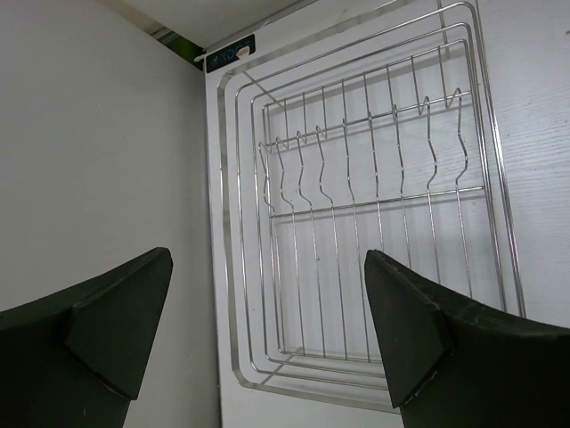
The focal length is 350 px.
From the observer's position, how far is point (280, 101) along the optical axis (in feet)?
1.776

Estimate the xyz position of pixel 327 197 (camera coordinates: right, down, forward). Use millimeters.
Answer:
(69, -28, 493)

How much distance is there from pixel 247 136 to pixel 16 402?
53.3 cm

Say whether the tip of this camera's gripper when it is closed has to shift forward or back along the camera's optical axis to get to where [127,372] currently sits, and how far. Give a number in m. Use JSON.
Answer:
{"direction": "back", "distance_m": 0.039}

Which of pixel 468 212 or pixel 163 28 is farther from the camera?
pixel 163 28

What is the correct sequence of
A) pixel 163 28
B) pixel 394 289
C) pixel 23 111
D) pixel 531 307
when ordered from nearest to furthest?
1. pixel 394 289
2. pixel 531 307
3. pixel 23 111
4. pixel 163 28

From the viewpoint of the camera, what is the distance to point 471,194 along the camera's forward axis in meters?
0.399

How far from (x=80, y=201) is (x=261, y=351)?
0.334 metres

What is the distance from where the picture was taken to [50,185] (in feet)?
1.382

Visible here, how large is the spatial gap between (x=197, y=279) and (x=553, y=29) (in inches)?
23.14

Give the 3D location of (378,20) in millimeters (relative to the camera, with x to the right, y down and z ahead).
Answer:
(135, -266, 468)

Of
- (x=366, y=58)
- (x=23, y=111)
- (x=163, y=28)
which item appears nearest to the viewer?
(x=23, y=111)

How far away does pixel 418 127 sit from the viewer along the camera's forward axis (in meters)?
0.433

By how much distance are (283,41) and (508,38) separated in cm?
30.5

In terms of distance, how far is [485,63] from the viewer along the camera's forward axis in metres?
0.398

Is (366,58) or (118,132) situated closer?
(366,58)

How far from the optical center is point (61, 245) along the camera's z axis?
1.396ft

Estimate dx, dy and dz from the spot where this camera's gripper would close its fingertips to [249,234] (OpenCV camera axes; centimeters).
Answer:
(-4.0, 1.0, 41.0)

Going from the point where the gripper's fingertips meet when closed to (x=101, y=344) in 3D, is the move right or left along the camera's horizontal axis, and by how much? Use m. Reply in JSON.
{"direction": "left", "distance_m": 0.043}

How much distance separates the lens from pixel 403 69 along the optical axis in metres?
0.446

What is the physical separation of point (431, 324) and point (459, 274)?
0.364 metres

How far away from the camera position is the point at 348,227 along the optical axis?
0.474 m

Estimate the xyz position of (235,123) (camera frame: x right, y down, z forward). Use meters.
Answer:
(-0.072, -0.157, 0.587)

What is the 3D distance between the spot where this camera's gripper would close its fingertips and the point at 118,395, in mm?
72

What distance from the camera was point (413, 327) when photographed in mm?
93

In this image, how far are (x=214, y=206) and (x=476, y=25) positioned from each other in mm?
446

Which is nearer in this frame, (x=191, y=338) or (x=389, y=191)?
(x=389, y=191)
